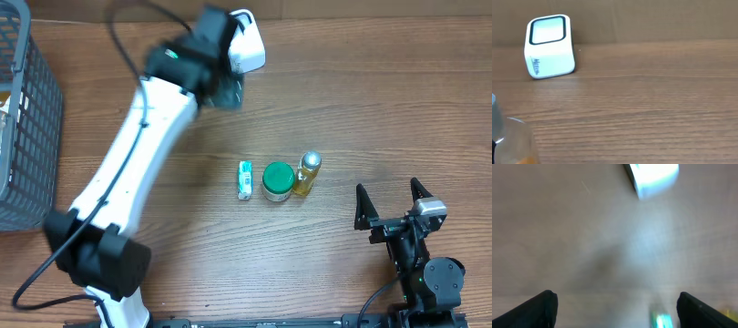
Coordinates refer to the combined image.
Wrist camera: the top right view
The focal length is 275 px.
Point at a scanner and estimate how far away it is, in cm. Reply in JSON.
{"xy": [550, 45], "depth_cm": 52.2}
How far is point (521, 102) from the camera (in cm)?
46.6
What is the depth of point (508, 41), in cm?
71.2
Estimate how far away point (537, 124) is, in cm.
40.9
